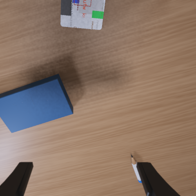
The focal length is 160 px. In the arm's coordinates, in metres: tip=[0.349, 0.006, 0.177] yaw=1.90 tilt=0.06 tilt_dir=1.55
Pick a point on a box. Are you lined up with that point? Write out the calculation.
Box: at (33, 103)
Where the gripper would land: (78, 79)
Error right in the image: about -0.067 m
Error up in the image: about -0.030 m
Image right, in the arm's axes = (cos(yaw), sin(yaw)) = (cos(1.90), sin(1.90)) = (-0.323, 0.946)
Image up, in the arm's axes = (-sin(yaw), cos(yaw)) = (-0.946, -0.323)
Move = error right * image right + error up * image up = -0.067 * (-0.323, 0.946) + (-0.030) * (-0.946, -0.323) = (0.050, -0.054) m
Target = tip + move = (0.349, 0.006) + (0.050, -0.054) = (0.399, -0.048) m
Length of the move = sqrt(0.050^2 + (-0.054)^2) = 0.074 m
Lined up (within 0.02 m)? 0.074 >= 0.02, so no
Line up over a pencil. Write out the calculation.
Pencil: at (134, 167)
Where the gripper would land: (78, 79)
Error right in the image: about 0.112 m
Error up in the image: about -0.192 m
Image right, in the arm's axes = (cos(yaw), sin(yaw)) = (cos(1.90), sin(1.90)) = (-0.323, 0.946)
Image up, in the arm's axes = (-sin(yaw), cos(yaw)) = (-0.946, -0.323)
Move = error right * image right + error up * image up = 0.112 * (-0.323, 0.946) + (-0.192) * (-0.946, -0.323) = (0.145, 0.168) m
Target = tip + move = (0.349, 0.006) + (0.145, 0.168) = (0.494, 0.174) m
Length of the move = sqrt(0.145^2 + 0.168^2) = 0.222 m
Lined up already (within 0.02 m)? 0.222 >= 0.02, so no
